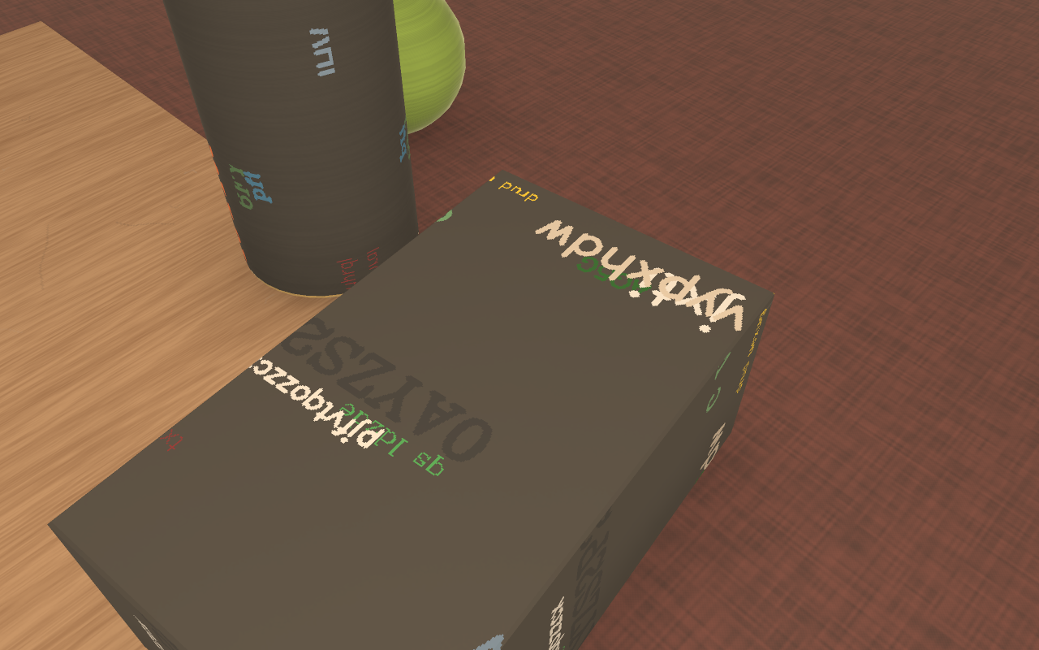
Need to know the nearer one: pixel (435, 460) or pixel (260, 85). Reply in plain English. Pixel (435, 460) sits closer.
closer to camera: pixel (906, 74) or pixel (450, 540)? Reply in plain English. Pixel (450, 540) is nearer.
From where this photo was taken, how far away is the box at (437, 446)? No need to be exact. Reply in plain English. I'd estimate 18 centimetres.
In terms of distance to the camera, which is greater: pixel (258, 412) or pixel (214, 383)? Reply in plain English. Pixel (214, 383) is further away.
What distance is pixel (582, 263) from the camera at? No need to be exact. Reply in plain English. Close to 22 centimetres.
